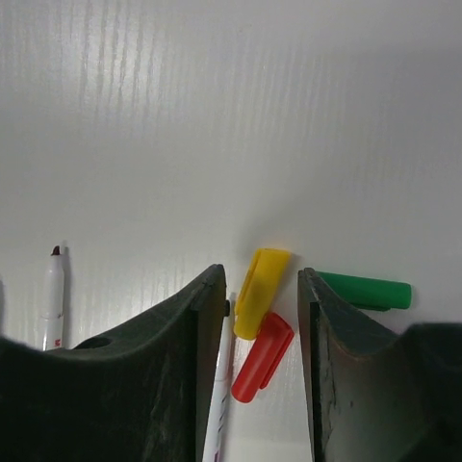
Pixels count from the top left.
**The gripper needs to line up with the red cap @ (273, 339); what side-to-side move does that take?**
0.2 centimetres to the right.

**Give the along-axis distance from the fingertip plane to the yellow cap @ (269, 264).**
0.7 centimetres.

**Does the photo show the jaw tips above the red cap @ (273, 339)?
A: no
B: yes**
B

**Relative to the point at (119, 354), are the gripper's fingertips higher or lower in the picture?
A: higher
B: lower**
A

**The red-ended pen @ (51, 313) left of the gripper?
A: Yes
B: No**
A

